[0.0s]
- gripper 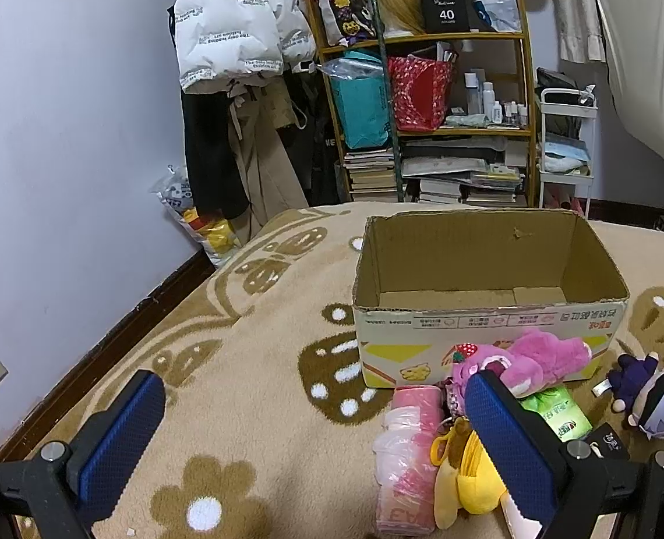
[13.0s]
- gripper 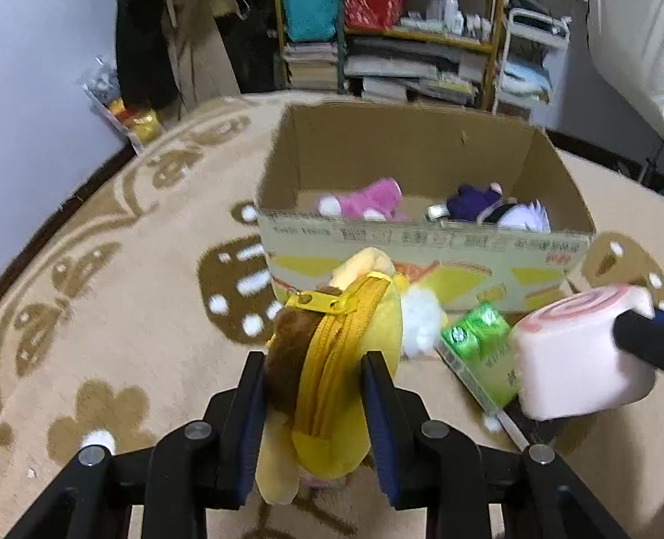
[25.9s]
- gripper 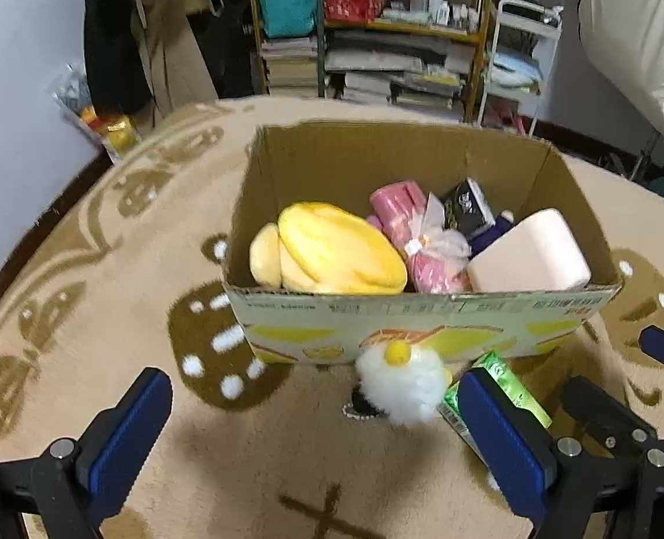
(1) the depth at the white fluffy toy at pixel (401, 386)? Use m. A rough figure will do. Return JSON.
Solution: {"value_m": 0.20}
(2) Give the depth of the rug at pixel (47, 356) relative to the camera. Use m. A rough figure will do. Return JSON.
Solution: {"value_m": 0.25}
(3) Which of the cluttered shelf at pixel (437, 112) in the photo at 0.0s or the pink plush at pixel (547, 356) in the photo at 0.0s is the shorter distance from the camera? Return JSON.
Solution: {"value": "pink plush"}
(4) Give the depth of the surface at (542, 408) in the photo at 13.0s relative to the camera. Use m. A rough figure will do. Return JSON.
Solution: {"value_m": 0.15}
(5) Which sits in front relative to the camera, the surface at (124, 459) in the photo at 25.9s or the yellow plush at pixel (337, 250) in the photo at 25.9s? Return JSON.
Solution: {"value": "surface at (124, 459) in the photo at 25.9s"}
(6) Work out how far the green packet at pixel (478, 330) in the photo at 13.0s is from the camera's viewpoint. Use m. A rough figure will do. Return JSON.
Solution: {"value_m": 0.25}
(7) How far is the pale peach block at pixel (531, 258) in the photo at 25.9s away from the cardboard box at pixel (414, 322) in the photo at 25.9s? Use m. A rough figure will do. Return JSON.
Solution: {"value_m": 0.08}
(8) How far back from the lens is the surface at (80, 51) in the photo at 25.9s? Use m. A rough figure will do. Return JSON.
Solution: {"value_m": 0.80}
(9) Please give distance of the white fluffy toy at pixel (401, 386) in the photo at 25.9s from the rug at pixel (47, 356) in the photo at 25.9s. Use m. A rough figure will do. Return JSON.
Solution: {"value_m": 0.30}
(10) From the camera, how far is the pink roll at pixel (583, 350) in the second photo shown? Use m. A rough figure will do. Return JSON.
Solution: {"value_m": 0.14}
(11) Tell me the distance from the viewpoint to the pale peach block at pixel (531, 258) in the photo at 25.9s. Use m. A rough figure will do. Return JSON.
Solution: {"value_m": 0.19}
